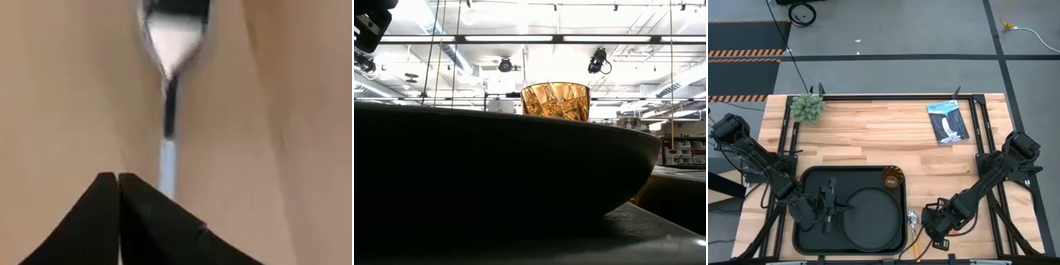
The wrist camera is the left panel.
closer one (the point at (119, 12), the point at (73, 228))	the point at (73, 228)
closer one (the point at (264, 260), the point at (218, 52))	the point at (218, 52)
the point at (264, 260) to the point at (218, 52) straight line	0.071 m
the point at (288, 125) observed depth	0.138 m
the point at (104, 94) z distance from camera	0.138 m
